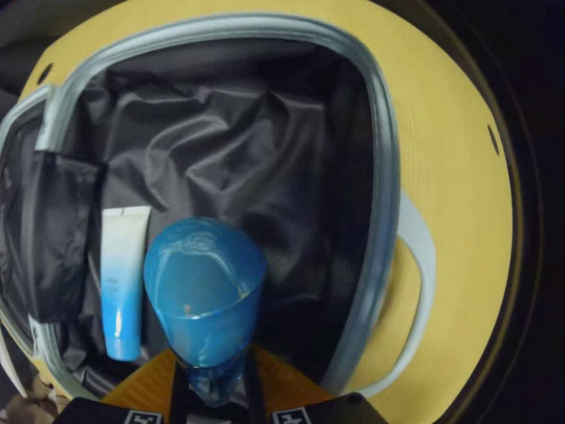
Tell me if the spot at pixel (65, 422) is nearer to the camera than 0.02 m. No.
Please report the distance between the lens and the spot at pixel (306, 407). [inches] 2.6 in.
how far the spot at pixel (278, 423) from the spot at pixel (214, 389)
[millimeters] 53 mm.
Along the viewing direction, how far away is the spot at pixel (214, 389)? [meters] 0.094 m.
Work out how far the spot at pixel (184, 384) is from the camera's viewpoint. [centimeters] 8.2 cm.
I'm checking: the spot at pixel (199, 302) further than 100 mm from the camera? No.
